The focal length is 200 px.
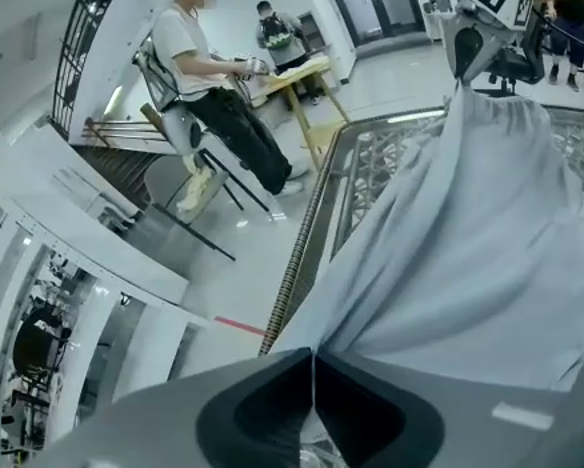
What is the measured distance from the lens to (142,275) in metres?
1.331

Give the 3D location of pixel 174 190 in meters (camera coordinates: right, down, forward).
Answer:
(-0.904, -0.345, 1.436)

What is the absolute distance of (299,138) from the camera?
236.0 cm

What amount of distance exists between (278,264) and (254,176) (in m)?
1.220

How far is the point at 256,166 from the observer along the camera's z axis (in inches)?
55.85

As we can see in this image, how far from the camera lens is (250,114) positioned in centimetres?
123.4

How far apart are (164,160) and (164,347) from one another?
52.96 inches

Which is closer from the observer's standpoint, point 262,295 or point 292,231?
point 262,295

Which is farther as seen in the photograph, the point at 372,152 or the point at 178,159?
the point at 178,159

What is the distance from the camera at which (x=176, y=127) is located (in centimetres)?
120.4

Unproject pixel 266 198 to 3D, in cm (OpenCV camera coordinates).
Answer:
(-23.8, -32.9, 182.5)

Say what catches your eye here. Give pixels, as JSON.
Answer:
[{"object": "pants", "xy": [483, 250]}]

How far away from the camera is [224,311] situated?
1.286m

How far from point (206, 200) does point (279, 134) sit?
1941 mm

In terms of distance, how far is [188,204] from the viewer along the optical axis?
126.3 centimetres

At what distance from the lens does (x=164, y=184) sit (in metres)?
1.386

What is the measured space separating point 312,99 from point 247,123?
226.3cm

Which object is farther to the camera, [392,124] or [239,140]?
[239,140]
